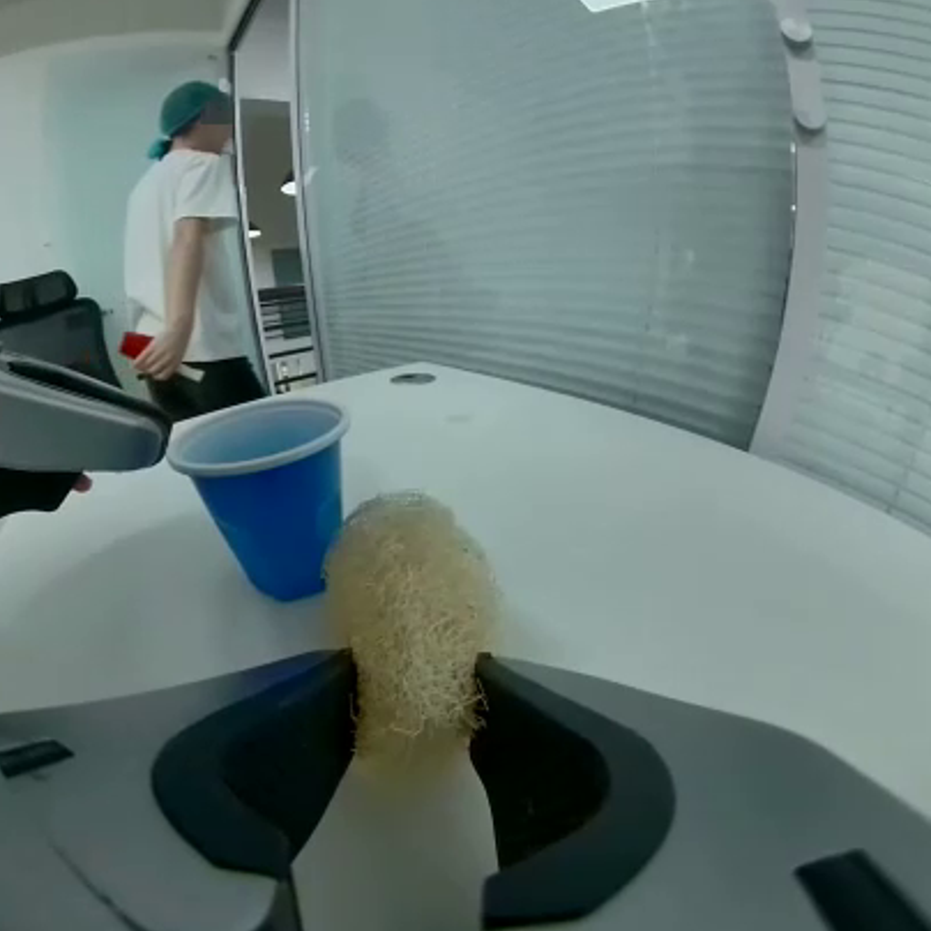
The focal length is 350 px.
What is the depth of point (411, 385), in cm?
45.3
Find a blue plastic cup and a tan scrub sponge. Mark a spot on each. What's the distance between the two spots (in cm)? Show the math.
Blue plastic cup: at (261, 464), depth ~ 10.6 cm
Tan scrub sponge: at (413, 595), depth ~ 9.7 cm
Gap in the image plane ~ 6.2 cm
Depth gap = 10.6 - 9.7 = 0.9 cm
Distance = sqrt(gap in the image plane**2 + depth gap**2) = sqrt(6.2**2 + 0.9**2) = 6.3 cm
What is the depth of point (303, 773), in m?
0.066
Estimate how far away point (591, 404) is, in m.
0.363
